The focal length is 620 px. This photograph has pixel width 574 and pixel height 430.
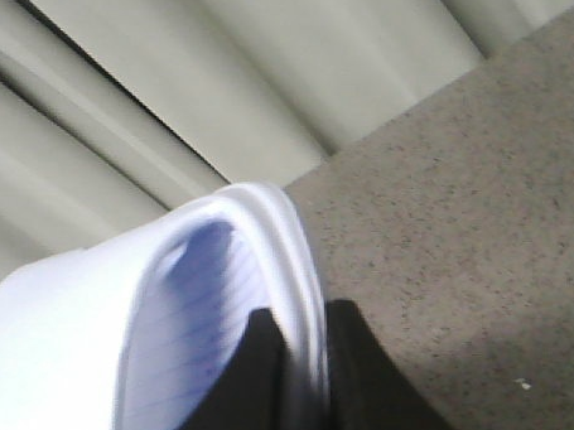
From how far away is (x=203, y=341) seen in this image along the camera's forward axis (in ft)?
0.52

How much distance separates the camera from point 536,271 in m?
0.34

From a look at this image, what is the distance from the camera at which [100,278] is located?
0.16 m

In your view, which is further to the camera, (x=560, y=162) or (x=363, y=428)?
(x=560, y=162)

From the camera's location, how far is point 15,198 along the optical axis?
26.42 inches

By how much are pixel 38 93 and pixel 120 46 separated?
110 millimetres

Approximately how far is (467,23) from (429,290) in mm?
247

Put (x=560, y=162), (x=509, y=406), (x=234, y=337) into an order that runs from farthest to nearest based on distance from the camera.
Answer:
(x=560, y=162) > (x=509, y=406) > (x=234, y=337)

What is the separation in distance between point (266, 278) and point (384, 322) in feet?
0.98

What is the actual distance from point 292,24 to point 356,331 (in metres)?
0.46

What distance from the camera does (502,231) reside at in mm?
379

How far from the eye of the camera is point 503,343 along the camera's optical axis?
328mm

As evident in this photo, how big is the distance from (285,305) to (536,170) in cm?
33.1

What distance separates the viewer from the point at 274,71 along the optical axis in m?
0.56

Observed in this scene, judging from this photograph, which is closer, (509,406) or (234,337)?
(234,337)

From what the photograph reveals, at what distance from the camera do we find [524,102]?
1.456ft

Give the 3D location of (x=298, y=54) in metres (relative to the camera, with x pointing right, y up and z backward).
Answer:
(0.010, 0.142, -0.542)

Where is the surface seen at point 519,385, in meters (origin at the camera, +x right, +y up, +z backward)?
(0.114, -0.084, -0.308)

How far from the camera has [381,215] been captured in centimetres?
47.2

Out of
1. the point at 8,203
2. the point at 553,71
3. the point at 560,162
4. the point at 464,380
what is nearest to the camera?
the point at 464,380

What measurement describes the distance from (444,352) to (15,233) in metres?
0.53

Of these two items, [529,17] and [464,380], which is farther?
[529,17]

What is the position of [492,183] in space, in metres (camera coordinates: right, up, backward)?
(0.139, 0.021, -0.413)
